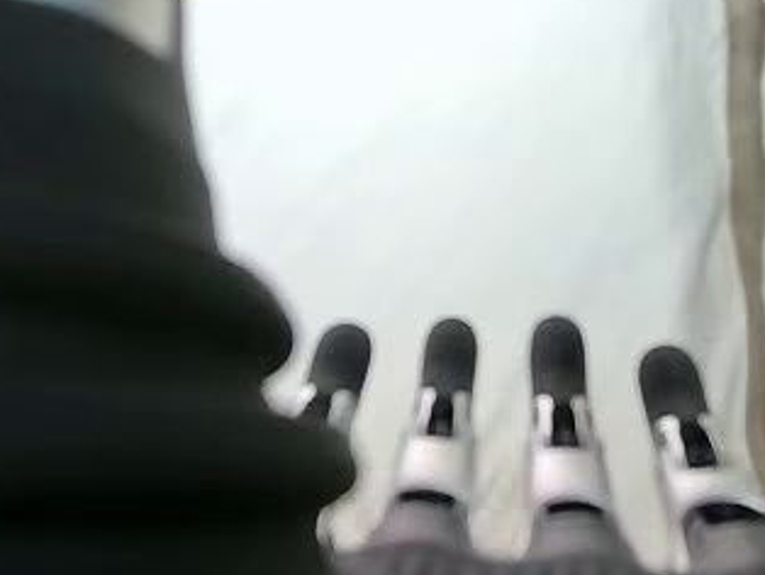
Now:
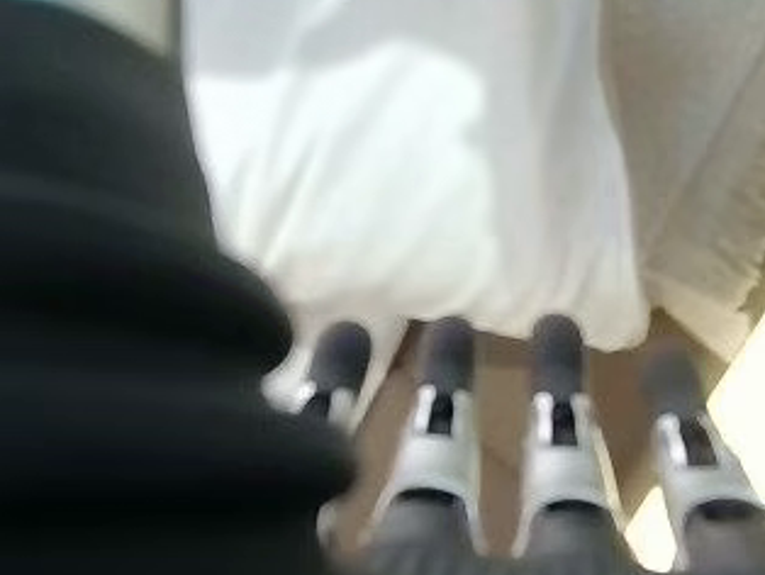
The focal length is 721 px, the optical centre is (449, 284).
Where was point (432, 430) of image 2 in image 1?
on the gripper
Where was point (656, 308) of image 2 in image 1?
out of view
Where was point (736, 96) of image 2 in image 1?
out of view
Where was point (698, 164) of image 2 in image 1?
out of view
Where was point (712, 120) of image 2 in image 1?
out of view
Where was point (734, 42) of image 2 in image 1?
out of view
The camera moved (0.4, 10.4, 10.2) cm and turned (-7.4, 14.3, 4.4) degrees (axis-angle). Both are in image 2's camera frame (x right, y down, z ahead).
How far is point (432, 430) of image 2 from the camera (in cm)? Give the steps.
Same point in image 1: it moves with the camera, so can't triangulate
Depth: about 13.8 cm
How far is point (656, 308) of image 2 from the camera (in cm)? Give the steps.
Same point in image 1: out of view, so can't triangulate
Depth: about 39.0 cm
